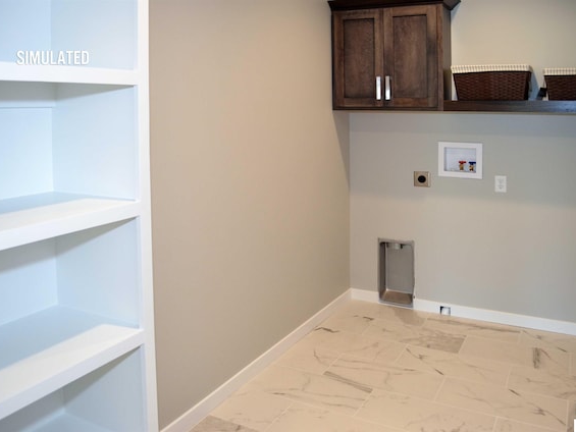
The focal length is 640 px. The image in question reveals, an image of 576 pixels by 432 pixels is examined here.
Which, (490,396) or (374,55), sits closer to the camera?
(490,396)

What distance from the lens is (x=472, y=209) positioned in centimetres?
411

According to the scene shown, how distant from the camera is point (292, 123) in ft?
12.1

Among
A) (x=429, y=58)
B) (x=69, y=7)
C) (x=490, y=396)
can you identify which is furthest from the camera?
(x=429, y=58)

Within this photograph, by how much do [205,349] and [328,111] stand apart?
1.81m

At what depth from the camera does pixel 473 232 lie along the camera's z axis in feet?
13.6

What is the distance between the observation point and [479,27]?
3.85 m

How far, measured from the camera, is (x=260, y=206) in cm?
343

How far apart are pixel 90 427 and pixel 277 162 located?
190 cm

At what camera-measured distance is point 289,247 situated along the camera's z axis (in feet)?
12.3

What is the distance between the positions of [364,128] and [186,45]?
1.88m

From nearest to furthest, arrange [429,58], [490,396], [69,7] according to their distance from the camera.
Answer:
[69,7]
[490,396]
[429,58]

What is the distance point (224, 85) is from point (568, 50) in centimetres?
202

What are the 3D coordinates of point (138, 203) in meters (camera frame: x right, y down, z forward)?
(-0.41, -0.04, 1.76)

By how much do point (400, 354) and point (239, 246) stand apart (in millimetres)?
1201

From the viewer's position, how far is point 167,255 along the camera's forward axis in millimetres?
2775

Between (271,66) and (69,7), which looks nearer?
(69,7)

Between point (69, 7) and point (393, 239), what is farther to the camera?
point (393, 239)

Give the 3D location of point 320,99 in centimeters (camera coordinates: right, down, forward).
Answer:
(21, -74, 401)

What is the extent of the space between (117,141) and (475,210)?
9.42 ft

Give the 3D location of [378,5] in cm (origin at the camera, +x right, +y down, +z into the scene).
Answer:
(55, -128, 387)

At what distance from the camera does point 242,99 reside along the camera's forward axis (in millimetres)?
3193

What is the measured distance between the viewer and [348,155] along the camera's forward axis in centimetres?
444
